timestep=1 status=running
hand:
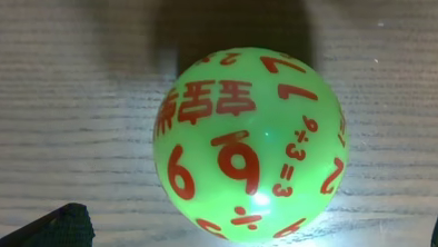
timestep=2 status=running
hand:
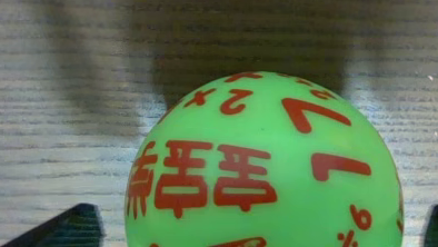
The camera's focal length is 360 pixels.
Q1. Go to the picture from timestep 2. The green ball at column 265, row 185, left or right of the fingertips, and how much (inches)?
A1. 0.1 inches to the right

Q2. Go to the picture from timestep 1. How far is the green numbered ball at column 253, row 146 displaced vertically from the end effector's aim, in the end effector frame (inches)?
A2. 0.7 inches up

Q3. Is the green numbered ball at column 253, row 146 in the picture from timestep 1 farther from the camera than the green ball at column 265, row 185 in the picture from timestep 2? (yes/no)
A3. Yes

